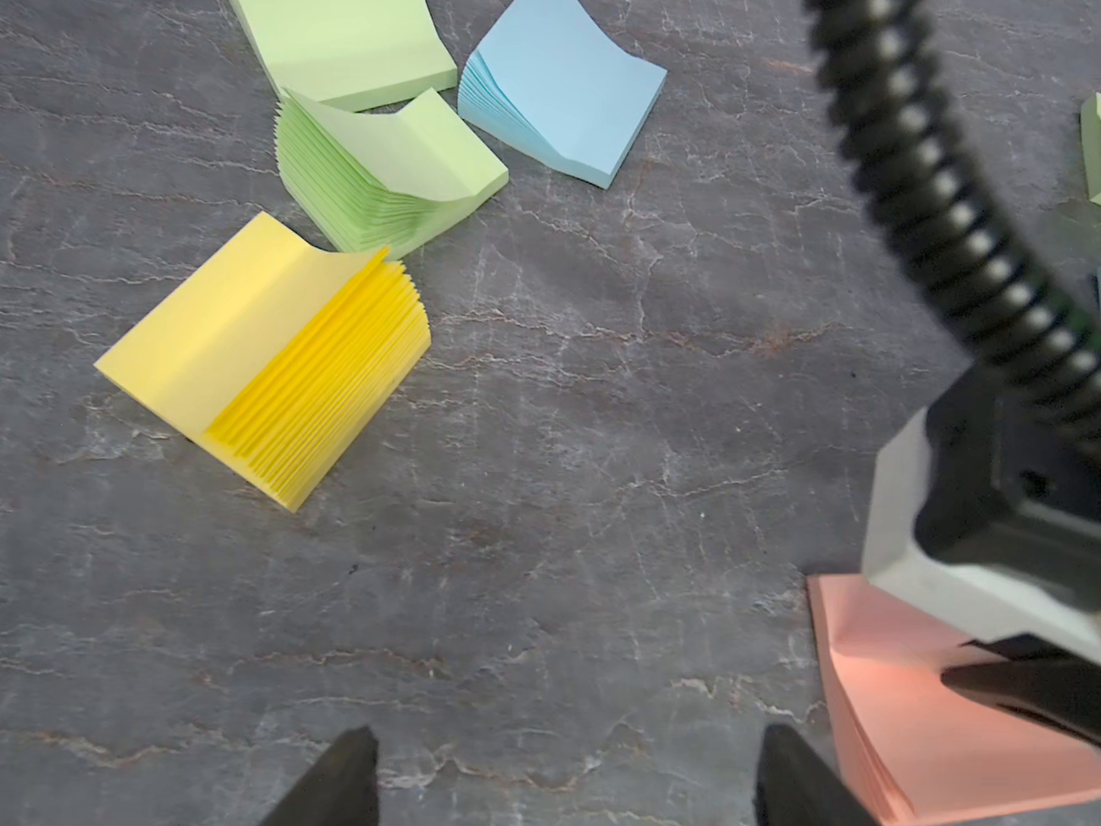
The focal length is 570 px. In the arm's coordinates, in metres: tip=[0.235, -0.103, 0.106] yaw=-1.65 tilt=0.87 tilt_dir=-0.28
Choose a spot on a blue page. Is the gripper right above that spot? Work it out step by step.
Blue page: pixel (584, 89)
Spot straight below the gripper: (487, 723)
Offset right in the picture ≈ 0.033 m
Offset up in the picture ≈ 0.252 m
Picture right, in the arm's axes = (cos(yaw), sin(yaw)) = (cos(-1.65), sin(-1.65)) = (-0.079, -0.997)
Picture up, in the arm's axes = (-sin(yaw), cos(yaw)) = (0.997, -0.079)
Move = offset right · picture right + offset up · picture up = 0.033 · (-0.079, -0.997) + 0.252 · (0.997, -0.079) = (0.249, -0.053) m
Target = tip + move = (0.235, -0.103) + (0.249, -0.053) = (0.484, -0.156) m
Length of the move = √(0.249² + (-0.053)²) = 0.255 m
Lined up (within 0.02 m)? 0.255 ≥ 0.02, so no
